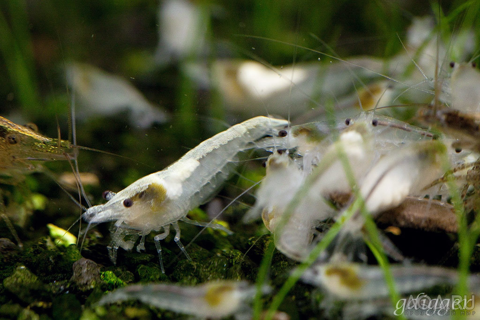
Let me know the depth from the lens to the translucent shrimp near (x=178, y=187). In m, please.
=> 0.047 m
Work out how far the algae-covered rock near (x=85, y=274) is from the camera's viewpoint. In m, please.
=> 0.040 m
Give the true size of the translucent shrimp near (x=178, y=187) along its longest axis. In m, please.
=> 0.024 m
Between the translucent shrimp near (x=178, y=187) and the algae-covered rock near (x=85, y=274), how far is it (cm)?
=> 1.3 cm
